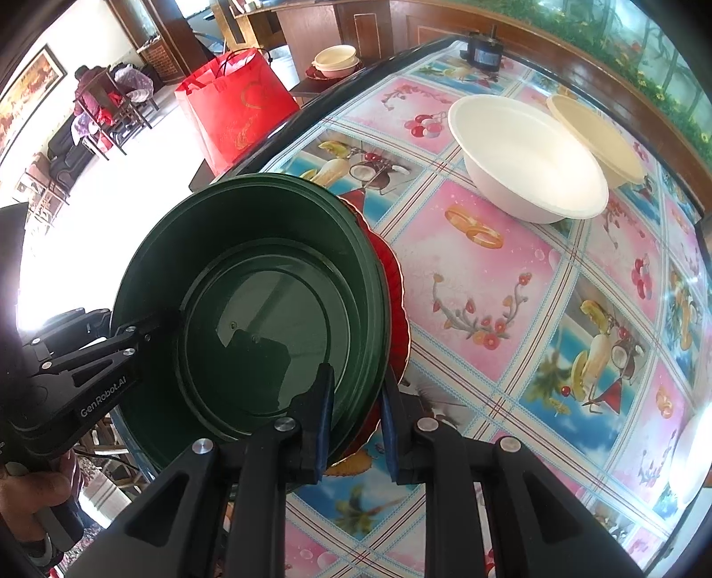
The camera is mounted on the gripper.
(1) does point (535, 423) sit further than 9 cm away from the lens
Solution: yes
(2) Could you estimate how far point (493, 246) is from the camera?
Solution: 18.6 cm
(3) Of point (487, 348) and point (443, 206), which one is farther from the camera?
Solution: point (443, 206)
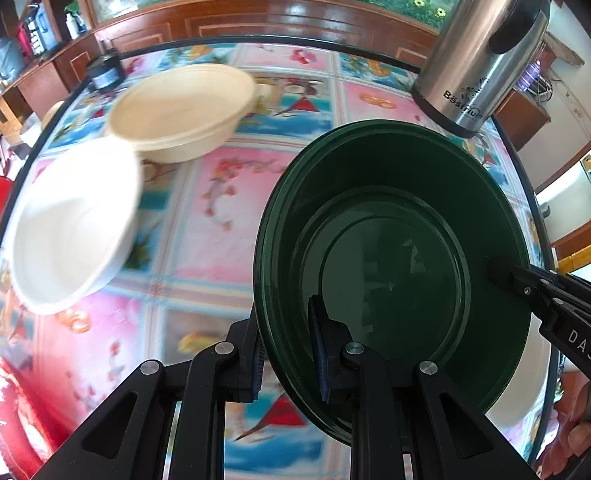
(4) does point (300, 136) sit further than 10 cm away from the lens
Solution: yes
(5) Could you estimate how far point (434, 94) is from the camera?
Solution: 23.8 cm
(6) Of point (306, 403) and point (167, 298), which one is farther from the camera?
Solution: point (167, 298)
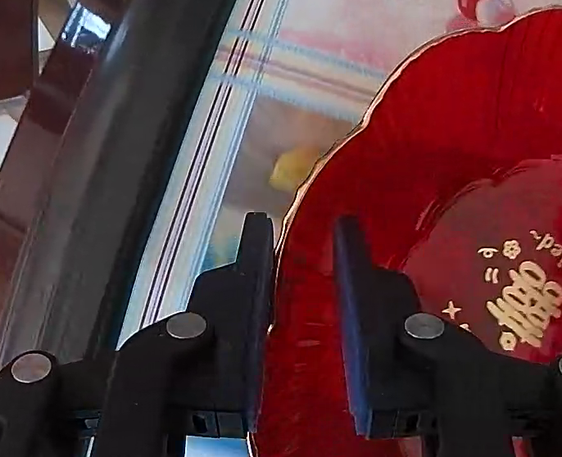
(7) does point (218, 361) sit further than 17 cm away from the lens
Solution: no
(8) Could you estimate how far point (220, 75) is from the camera?
Solution: 17.0 cm
(9) Of point (224, 147) and point (97, 386), which one is farther from the camera?
Solution: point (224, 147)
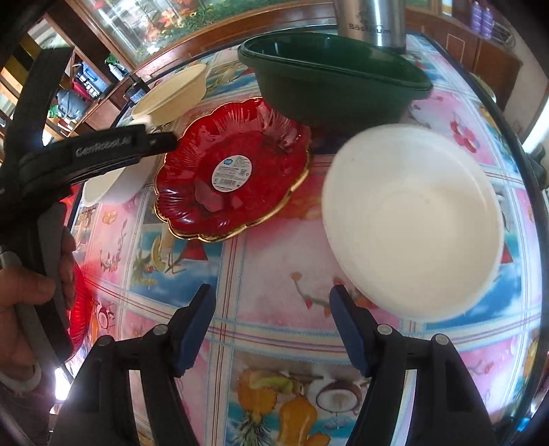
(10) does point (243, 240) sit further than 30 cm away from the lens
Solution: no
(11) Could you estimate how far point (211, 225) is from the camera?
Solution: 15.6 cm
(12) Of point (391, 242) and point (215, 190), which one is farther from the camera?
Solution: point (215, 190)
